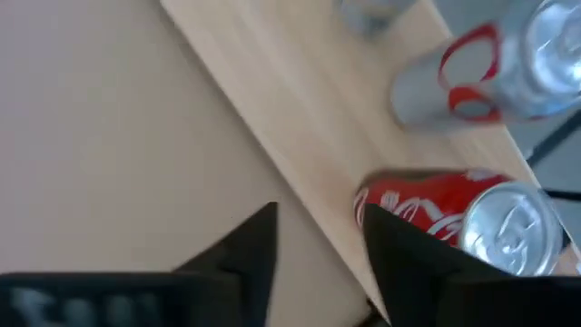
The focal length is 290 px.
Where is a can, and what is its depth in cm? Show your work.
Location: (499, 76)
Opposite edges: (482, 25), (493, 122)
Size in pixels = √((493 - 482)² + (122 - 25)²) = 98 px
Real size ≈ 5.3 cm
Distance = focal length · real size / size in pixels = 290 · 5.3 / 98 = 15.7 cm
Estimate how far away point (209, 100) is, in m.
0.236
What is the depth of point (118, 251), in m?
0.228
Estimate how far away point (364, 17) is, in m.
0.221
